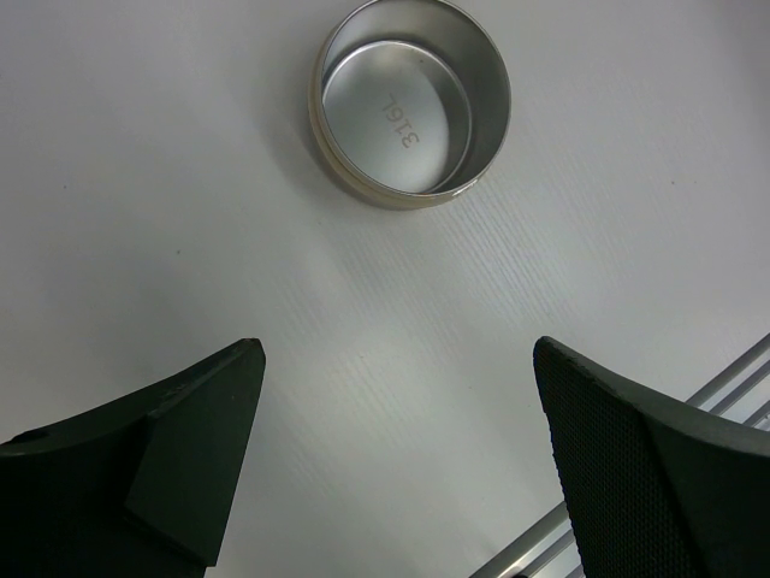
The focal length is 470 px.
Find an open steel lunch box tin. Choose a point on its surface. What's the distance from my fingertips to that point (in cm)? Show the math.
Where the fingertips would meet: at (394, 350), depth ≈ 14.9 cm
Open steel lunch box tin: at (412, 102), depth ≈ 30.2 cm
Forward = object depth - fingertip depth = 30.2 - 14.9 = 15.3 cm
Right of the fingertips ≈ 1.2 cm
Down from the fingertips ≈ -13.9 cm
Total distance = √(forward² + right² + down²) = √(15.3² + 1.2² + (-13.9)²) = 20.7 cm
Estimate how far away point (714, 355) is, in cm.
37.6
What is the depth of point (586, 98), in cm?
33.5
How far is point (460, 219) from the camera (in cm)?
31.8
